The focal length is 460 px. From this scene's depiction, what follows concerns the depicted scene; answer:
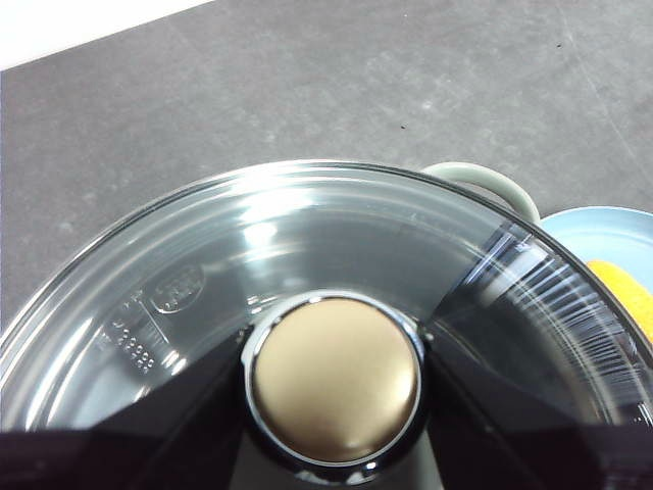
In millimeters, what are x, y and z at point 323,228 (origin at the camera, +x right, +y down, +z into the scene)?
(-4, -7, 195)

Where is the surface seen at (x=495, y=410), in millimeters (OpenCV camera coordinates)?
(29, 30, 84)

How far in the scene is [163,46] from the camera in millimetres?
491

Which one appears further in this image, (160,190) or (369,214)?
(160,190)

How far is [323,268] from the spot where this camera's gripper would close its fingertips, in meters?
0.076

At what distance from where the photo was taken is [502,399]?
0.088 m

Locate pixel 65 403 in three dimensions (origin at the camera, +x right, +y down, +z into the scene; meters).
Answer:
(-0.096, 0.057, 0.167)

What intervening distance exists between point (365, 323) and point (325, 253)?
0.300ft

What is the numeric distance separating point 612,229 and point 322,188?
0.279m

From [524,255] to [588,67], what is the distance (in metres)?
0.410

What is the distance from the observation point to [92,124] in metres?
0.425

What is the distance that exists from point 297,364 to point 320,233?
98 mm

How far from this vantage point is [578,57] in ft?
1.626

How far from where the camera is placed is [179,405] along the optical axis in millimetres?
86

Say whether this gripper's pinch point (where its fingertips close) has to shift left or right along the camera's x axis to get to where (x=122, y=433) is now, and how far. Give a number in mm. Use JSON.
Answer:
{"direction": "left", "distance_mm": 32}

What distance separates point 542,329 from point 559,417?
0.328ft

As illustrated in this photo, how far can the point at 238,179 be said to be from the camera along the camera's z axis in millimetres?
191

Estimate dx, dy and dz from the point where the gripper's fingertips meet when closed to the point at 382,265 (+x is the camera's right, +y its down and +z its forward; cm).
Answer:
(1.9, -2.1, 7.2)

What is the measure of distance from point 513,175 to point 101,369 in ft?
1.152

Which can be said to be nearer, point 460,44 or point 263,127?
point 263,127

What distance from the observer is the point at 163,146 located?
41.2cm

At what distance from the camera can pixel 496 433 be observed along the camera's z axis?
7.8 cm

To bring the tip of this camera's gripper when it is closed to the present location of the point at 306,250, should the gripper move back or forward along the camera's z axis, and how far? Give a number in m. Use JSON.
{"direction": "forward", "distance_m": 0.073}

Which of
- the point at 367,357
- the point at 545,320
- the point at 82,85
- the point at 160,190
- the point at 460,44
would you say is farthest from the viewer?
the point at 460,44

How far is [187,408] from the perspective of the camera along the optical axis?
85 millimetres

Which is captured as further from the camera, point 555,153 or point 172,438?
point 555,153

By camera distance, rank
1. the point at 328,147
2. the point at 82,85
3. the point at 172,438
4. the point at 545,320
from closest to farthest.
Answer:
1. the point at 172,438
2. the point at 545,320
3. the point at 328,147
4. the point at 82,85
